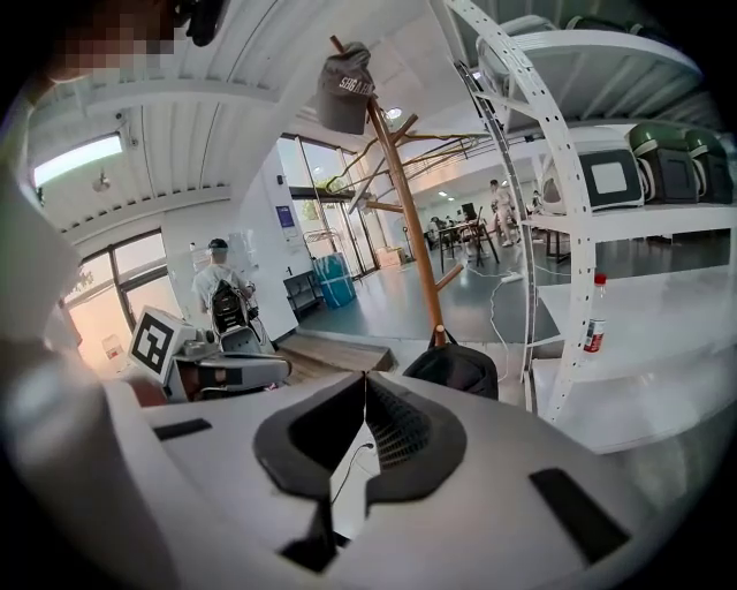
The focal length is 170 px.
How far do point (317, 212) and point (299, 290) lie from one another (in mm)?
2215

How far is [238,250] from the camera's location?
2.378 metres

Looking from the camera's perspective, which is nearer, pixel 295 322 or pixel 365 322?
pixel 365 322

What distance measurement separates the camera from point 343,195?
490.9cm

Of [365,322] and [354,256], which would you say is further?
[354,256]

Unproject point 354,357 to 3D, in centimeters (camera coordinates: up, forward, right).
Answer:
(-65.3, 158.7, -14.4)

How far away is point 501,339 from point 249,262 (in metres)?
3.314

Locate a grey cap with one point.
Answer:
(347, 75)

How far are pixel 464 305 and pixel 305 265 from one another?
10.092ft

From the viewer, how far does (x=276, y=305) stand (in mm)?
2680

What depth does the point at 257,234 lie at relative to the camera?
269.1cm

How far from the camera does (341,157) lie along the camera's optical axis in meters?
4.854

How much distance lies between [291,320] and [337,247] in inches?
94.80

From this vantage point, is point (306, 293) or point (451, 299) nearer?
point (451, 299)

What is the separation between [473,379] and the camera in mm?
365

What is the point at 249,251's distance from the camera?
8.244 ft

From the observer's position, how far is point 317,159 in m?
4.285

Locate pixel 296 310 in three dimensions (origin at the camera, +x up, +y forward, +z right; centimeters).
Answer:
(-39.4, 310.1, -136.7)
